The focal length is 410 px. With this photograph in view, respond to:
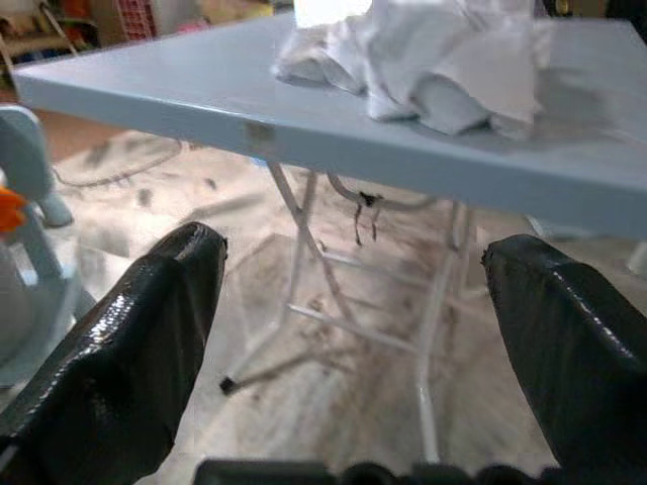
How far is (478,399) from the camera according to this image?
91.4cm

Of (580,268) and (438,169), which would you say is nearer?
(580,268)

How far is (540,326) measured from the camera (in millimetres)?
78

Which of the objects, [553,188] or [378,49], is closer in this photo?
[553,188]

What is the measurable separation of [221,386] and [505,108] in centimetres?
85.8

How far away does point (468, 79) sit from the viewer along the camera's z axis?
12.21 inches

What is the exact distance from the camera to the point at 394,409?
2.968 ft

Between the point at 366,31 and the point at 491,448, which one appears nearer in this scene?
the point at 366,31

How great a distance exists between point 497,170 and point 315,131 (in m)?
0.147

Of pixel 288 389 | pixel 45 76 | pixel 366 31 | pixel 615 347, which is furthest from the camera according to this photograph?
pixel 288 389

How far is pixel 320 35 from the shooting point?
47.5cm

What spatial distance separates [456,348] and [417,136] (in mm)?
827

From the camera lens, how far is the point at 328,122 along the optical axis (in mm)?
354

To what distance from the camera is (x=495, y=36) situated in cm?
32.2

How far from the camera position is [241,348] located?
3.495 ft

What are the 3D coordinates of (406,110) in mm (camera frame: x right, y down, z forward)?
(72, -107, 348)

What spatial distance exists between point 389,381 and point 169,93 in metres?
0.785

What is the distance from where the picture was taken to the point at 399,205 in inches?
34.37

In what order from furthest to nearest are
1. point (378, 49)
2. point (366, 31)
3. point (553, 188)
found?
point (366, 31)
point (378, 49)
point (553, 188)

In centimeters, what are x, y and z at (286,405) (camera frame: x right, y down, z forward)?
(-7.9, 37.8, 93.0)

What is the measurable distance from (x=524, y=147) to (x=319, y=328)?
866 millimetres

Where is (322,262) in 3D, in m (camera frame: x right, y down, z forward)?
(0.003, 0.078, 1.308)
